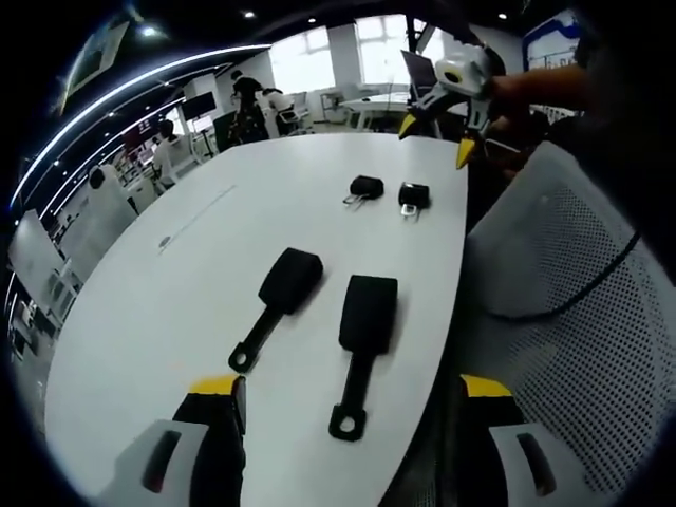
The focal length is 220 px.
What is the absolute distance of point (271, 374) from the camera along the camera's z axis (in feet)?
0.643

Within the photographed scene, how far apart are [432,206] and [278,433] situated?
37.7 cm

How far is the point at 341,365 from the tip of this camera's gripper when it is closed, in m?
0.087

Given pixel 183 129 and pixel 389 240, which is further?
pixel 183 129

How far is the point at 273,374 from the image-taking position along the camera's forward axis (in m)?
0.196

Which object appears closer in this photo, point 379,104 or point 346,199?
point 346,199

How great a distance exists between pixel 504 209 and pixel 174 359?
459 millimetres

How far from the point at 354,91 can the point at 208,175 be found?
367.0cm

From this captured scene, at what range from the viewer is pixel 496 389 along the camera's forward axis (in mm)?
73

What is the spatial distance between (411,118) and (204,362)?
0.427 metres

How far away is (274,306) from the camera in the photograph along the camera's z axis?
0.759 feet

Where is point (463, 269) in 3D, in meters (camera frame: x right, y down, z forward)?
(0.160, 0.002, 0.279)

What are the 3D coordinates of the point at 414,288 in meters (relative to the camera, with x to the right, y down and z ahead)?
(0.076, 0.023, 0.243)

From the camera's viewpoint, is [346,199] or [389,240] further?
[346,199]

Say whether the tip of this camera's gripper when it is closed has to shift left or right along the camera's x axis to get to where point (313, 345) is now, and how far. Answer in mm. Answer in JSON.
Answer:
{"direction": "left", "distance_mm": 37}

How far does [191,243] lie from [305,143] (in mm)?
552

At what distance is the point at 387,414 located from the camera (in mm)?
160

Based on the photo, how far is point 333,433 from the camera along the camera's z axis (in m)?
0.152

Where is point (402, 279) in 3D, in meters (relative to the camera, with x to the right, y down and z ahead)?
(0.065, 0.013, 0.253)

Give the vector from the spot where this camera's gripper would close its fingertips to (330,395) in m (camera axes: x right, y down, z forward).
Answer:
(-0.019, 0.056, 0.063)

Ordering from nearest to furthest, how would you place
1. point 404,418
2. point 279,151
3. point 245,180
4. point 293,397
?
point 404,418, point 293,397, point 245,180, point 279,151

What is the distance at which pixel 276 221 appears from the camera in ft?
1.210

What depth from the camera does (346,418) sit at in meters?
0.162

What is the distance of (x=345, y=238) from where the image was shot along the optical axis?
0.314 m

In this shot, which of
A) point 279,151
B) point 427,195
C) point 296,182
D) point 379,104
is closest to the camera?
point 427,195

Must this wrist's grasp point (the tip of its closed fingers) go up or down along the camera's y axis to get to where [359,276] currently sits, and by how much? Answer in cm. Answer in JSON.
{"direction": "up", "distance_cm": 5.0}

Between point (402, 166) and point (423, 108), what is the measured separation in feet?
0.686
